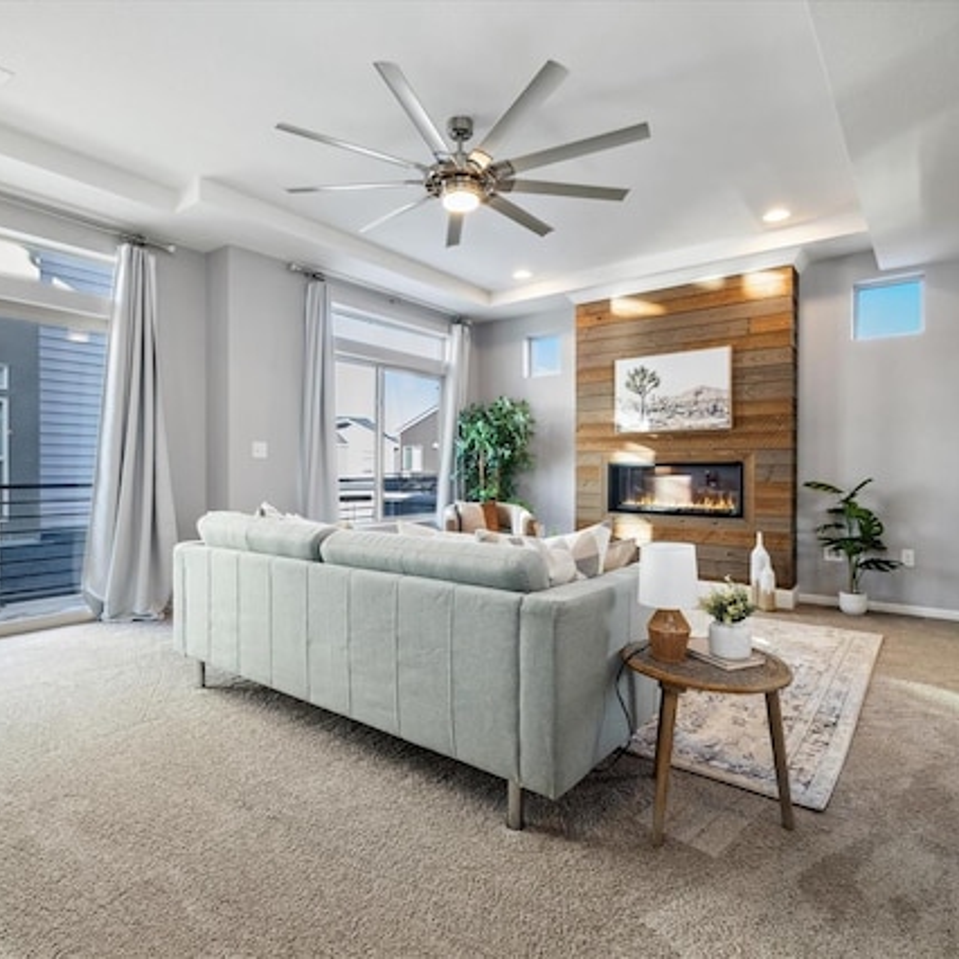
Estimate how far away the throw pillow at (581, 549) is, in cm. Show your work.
Edge pixels: (542, 541), (610, 541)
Real size ≈ 25.5 cm
Size in pixels = 610 - 542 = 68 px
Focal length ≈ 610 px
Distance from the camera = focal length * real size / size in pixels = 610 * 25.5 / 68 = 228.8 cm
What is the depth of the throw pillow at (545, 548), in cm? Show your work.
Edge pixels: (487, 529), (572, 582)
Real size ≈ 34.8 cm
Size in pixels = sqrt((572 - 487)^2 + (582 - 529)^2) = 100 px
Distance from the camera = focal length * real size / size in pixels = 610 * 34.8 / 100 = 212.3 cm
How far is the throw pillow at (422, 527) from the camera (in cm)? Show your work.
Edge pixels: (395, 526), (441, 530)
Real size ≈ 19.5 cm
Size in pixels = sqrt((441 - 395)^2 + (530 - 526)^2) = 46 px
Distance from the camera = focal length * real size / size in pixels = 610 * 19.5 / 46 = 258.6 cm
